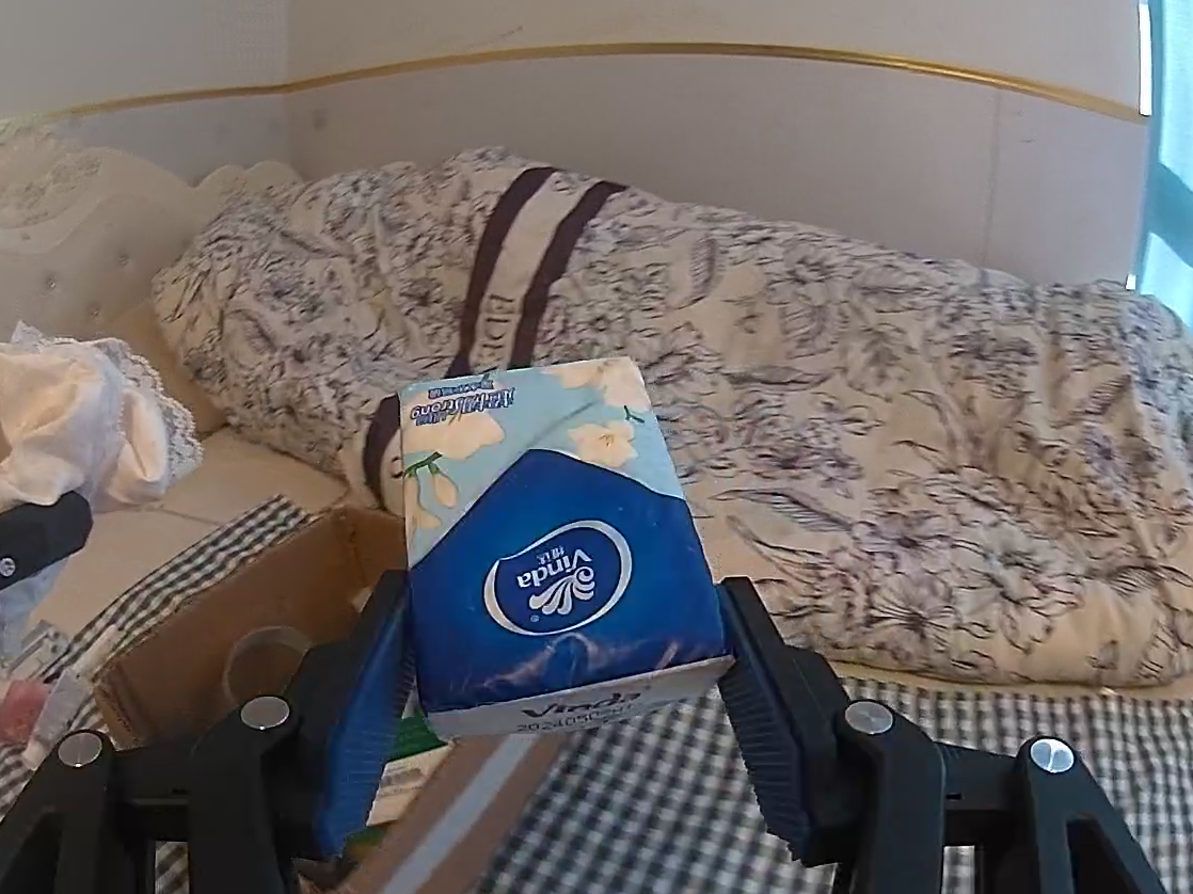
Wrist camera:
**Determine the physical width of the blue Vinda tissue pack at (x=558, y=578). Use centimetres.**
4.9 cm.

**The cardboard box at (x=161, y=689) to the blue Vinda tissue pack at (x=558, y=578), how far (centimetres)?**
40.3 cm.

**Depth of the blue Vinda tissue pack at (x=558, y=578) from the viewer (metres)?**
0.105 m.

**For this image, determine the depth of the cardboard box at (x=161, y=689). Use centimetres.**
35.6 cm.

